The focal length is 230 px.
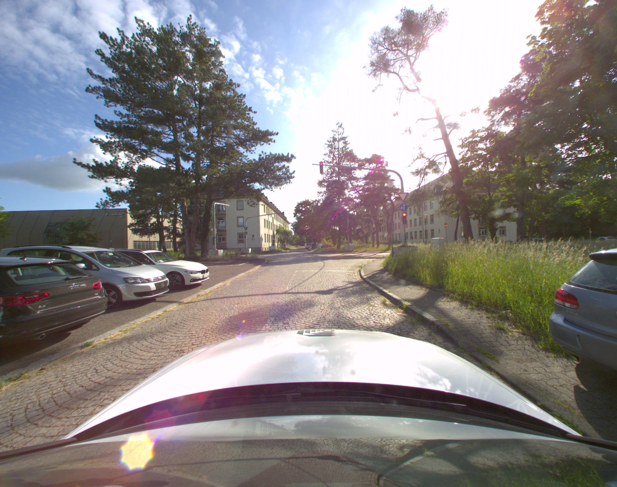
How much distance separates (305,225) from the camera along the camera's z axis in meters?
56.1

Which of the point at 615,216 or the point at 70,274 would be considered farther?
the point at 615,216

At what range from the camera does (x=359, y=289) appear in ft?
25.0

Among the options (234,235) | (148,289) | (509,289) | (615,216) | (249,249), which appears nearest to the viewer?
(509,289)

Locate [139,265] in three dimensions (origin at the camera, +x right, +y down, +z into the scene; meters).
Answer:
(-5.32, 0.71, 7.08)

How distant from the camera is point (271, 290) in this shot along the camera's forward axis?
772 cm

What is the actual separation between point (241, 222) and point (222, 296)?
45.0 m

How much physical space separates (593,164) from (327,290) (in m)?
21.9

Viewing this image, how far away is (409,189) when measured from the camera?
64.7 ft

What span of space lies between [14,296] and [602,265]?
7551 millimetres

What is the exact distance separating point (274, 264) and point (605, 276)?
17.5 m

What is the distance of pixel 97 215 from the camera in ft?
162

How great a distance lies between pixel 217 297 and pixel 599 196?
22.6 meters

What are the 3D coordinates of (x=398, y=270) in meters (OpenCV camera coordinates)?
(3.70, 1.21, 10.03)

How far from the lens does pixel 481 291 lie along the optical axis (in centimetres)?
506

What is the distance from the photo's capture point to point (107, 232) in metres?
49.3

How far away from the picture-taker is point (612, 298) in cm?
214

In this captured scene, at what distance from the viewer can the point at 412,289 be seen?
6.97 meters

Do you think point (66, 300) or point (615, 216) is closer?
point (66, 300)

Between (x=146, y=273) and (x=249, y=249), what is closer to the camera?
(x=146, y=273)

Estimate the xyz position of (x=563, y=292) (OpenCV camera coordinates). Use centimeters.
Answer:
(283, 56, 261)

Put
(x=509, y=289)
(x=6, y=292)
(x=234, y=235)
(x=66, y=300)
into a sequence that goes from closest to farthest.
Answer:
1. (x=6, y=292)
2. (x=66, y=300)
3. (x=509, y=289)
4. (x=234, y=235)

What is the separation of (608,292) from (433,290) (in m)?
4.53
